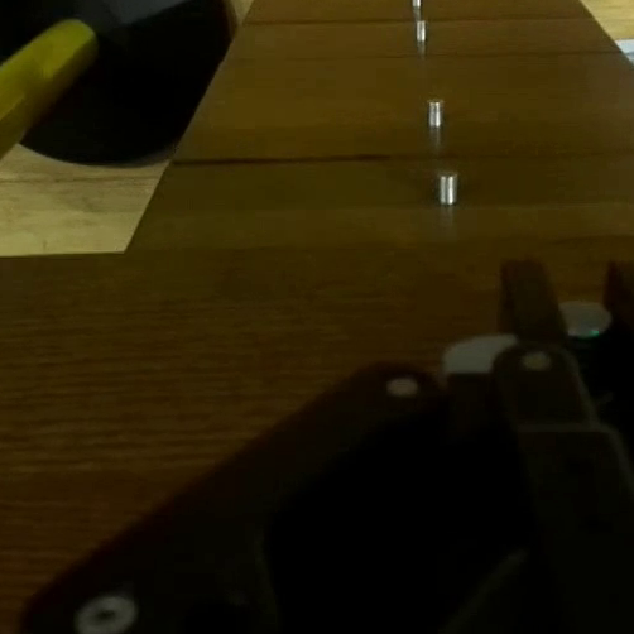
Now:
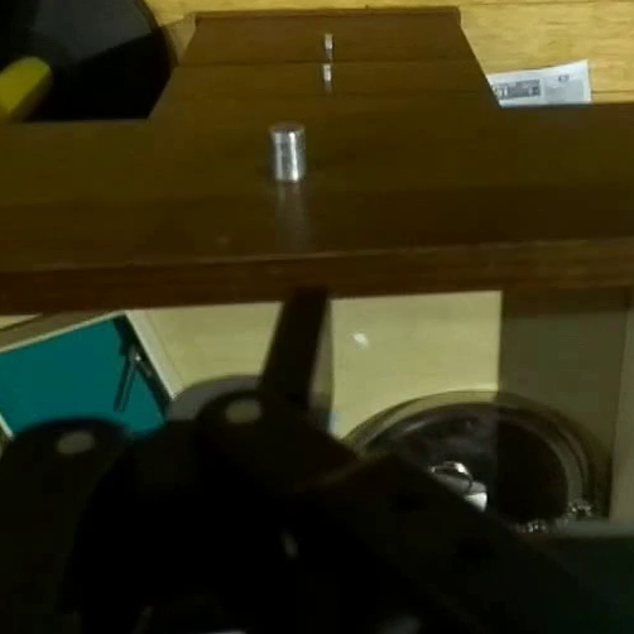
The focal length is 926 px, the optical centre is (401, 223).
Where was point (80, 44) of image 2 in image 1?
[128, 5]
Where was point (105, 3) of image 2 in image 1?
out of view
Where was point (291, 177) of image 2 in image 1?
moved
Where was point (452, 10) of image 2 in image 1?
out of view
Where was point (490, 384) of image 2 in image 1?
out of view
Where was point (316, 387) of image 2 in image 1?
on the gripper
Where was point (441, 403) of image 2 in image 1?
out of view
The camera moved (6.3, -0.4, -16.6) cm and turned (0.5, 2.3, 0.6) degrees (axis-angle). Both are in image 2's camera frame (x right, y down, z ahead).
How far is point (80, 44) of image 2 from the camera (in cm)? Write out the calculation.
In image 1: (128, 5)
Lens distortion: small
Without the rotation = (128, 5) rotated by (-0.5, -2.3, -0.6) degrees = (85, 14)
Shift in y = 14 - 44 = -30 px
Pixels from centre = 14 - 223 = -209 px
Depth = (focal length × move down - pixels from centre × move ahead) / shift = (926 × (-0.4) - (-209) × (-16.6)) / (-30) = (-370.4 - 3469.4) / (-30) = -3839.8 / (-30) = 128.0 cm
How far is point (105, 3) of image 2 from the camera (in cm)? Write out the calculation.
In image 1: out of view, so can't triangulate
Depth ≈ 125.5 cm
